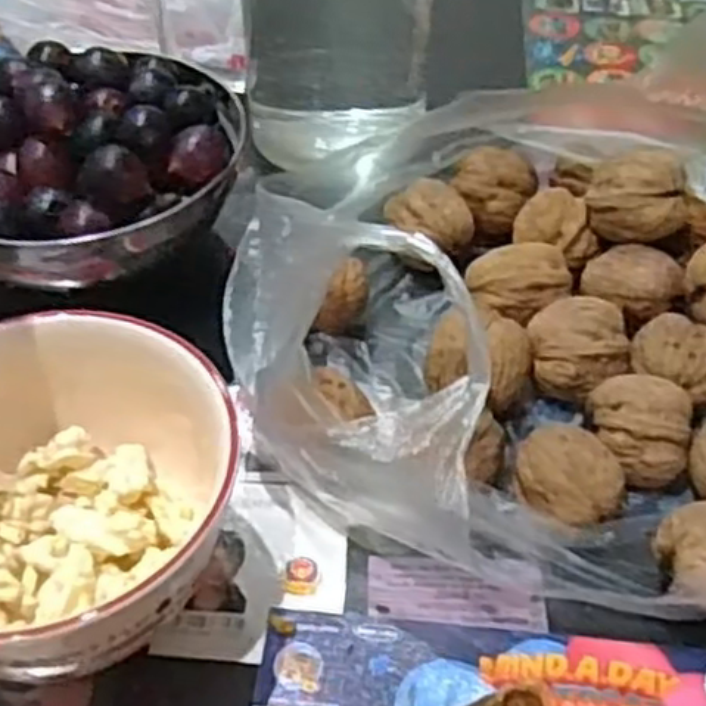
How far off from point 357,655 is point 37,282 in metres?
0.20

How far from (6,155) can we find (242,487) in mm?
169

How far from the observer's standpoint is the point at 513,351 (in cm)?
36.6

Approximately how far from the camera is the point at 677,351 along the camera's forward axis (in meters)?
0.37

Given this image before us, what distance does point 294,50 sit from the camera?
45.5 centimetres

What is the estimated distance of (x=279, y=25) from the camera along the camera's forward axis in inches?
17.68

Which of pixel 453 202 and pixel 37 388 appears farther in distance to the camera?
pixel 453 202

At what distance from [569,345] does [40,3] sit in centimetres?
32.9

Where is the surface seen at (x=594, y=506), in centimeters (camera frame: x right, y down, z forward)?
(7.7, 4.8, 33.1)

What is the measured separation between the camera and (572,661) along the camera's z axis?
1.054ft

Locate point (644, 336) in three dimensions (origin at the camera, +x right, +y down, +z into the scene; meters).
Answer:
(0.108, -0.007, 0.378)

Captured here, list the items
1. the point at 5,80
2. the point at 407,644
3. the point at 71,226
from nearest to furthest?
the point at 407,644, the point at 71,226, the point at 5,80

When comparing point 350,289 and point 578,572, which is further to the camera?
point 350,289

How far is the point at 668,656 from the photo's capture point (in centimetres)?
32.4

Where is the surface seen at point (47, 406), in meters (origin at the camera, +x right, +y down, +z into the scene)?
(-0.105, 0.018, 0.350)

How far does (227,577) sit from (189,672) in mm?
33

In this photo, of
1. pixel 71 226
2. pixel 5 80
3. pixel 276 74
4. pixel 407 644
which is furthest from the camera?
pixel 276 74

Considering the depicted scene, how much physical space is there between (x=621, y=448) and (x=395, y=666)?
10.4 cm

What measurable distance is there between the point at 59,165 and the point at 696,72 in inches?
9.92

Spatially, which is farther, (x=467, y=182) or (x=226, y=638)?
(x=467, y=182)

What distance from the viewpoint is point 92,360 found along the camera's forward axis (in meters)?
0.34

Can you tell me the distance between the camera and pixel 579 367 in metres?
0.37

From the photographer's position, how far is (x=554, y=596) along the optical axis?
33.5 centimetres
